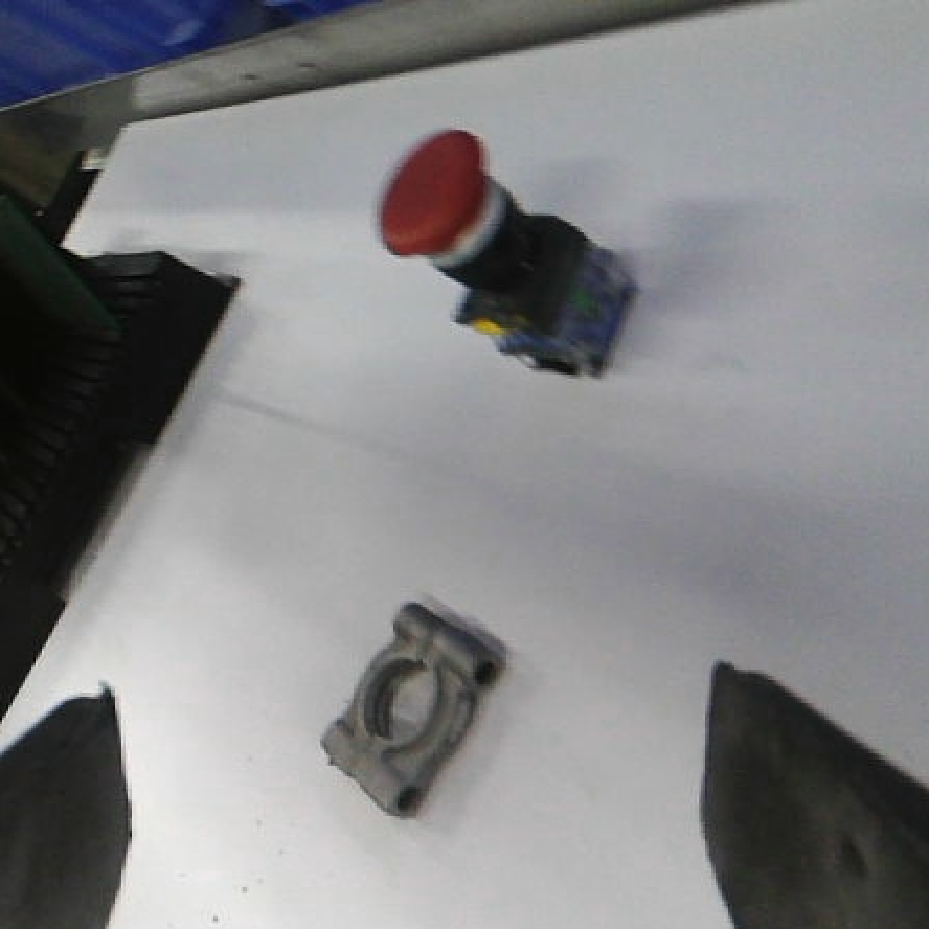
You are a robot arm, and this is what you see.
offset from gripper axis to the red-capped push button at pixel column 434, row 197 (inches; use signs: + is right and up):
0.3, 1.7
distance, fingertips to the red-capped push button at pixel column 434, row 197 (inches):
7.6
